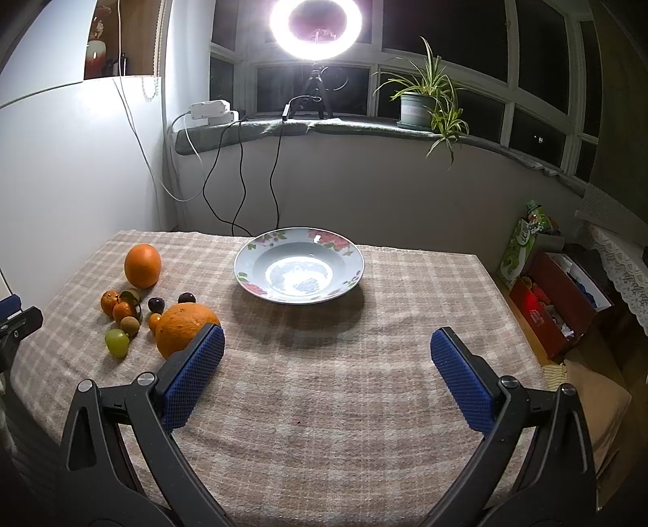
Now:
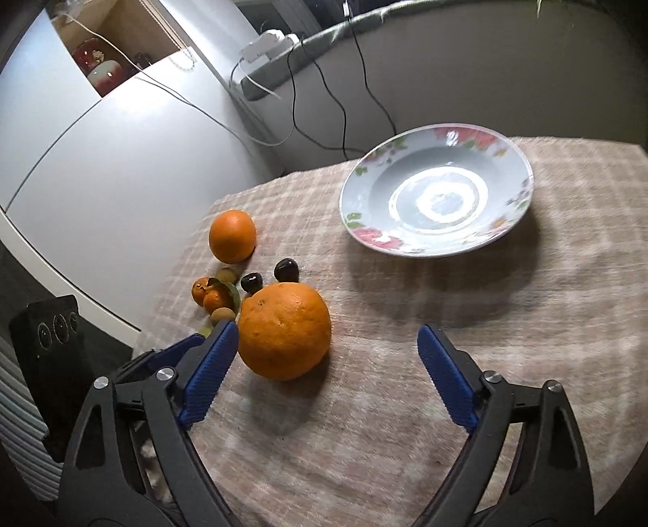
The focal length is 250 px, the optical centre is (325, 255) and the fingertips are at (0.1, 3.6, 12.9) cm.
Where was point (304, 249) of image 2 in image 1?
[198, 290]
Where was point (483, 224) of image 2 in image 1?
[325, 292]
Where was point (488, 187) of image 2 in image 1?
[333, 273]
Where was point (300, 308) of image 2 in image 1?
[209, 318]
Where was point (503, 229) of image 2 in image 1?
[336, 295]
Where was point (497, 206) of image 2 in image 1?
[336, 284]
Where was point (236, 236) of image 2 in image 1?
[149, 266]
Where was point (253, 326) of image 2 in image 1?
[177, 322]
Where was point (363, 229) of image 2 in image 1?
[248, 283]
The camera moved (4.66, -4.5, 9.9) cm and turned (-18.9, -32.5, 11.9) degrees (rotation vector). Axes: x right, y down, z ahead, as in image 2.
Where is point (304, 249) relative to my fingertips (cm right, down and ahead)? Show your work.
Match in image 1: (198, 290)
Lens distortion: too large to triangulate
Estimated depth ≈ 27.1 cm
Right of the camera = (x - centre x) * depth / focal length = (304 - 325) * 27.1 / 250 = -2.3 cm
Down from the camera = (y - centre y) * depth / focal length = (249 - 255) * 27.1 / 250 = -0.7 cm
Offset = (right, down, depth) - fingertips = (-2.3, -0.7, 27.1) - (0.1, 3.6, 12.9) = (-2.4, -4.3, 14.2) cm
Between the fingers? no
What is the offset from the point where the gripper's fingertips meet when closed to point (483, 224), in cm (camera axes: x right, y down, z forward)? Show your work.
Match in image 1: (325, 292)
Lens distortion: too large to triangulate
Estimated depth ≈ 15.8 cm
Right of the camera ≈ 11.7 cm
Down from the camera ≈ -2.3 cm
Offset = (right, down, depth) - fingertips = (11.7, -2.3, 15.8) - (0.1, 3.6, 12.9) = (11.6, -5.9, 2.9) cm
Between the fingers? no
